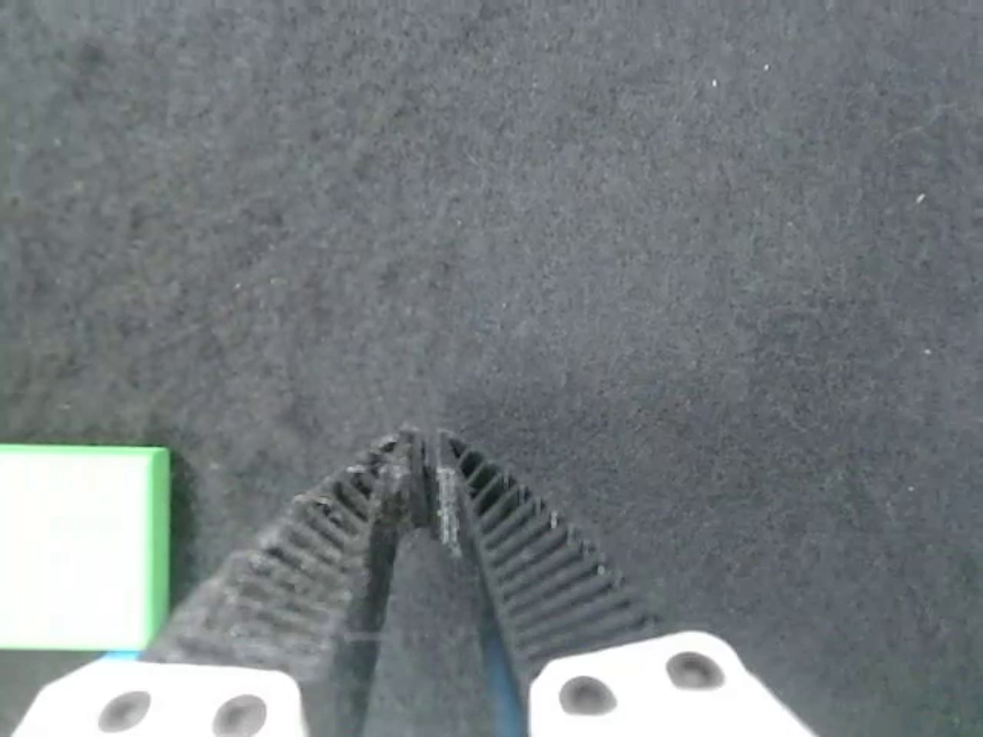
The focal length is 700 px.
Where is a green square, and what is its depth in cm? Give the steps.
Location: (77, 547)
Edge pixels: (85, 446), (85, 650)
Size in pixels = 650 - 446 = 204 px
Actual size ~ 3.5 cm
Distance = focal length * actual size / size in pixels = 700 * 3.5 / 204 = 12.0 cm
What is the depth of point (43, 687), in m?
0.132
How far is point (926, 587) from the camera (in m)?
0.144
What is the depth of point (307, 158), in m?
0.133
